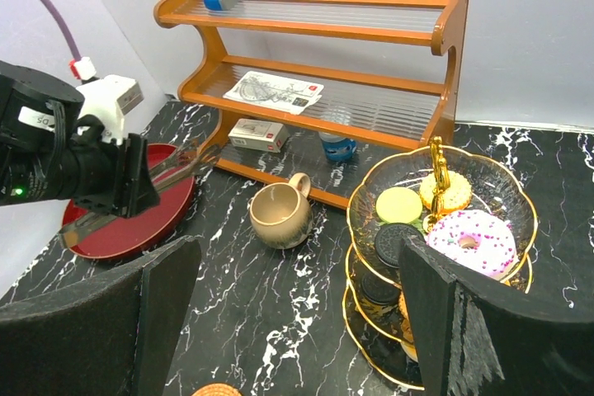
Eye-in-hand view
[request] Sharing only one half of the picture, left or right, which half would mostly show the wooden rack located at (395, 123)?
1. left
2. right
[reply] 2. right
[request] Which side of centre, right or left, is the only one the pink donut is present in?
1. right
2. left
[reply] 1. right
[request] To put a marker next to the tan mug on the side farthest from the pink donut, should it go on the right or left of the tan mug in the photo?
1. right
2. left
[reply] 2. left
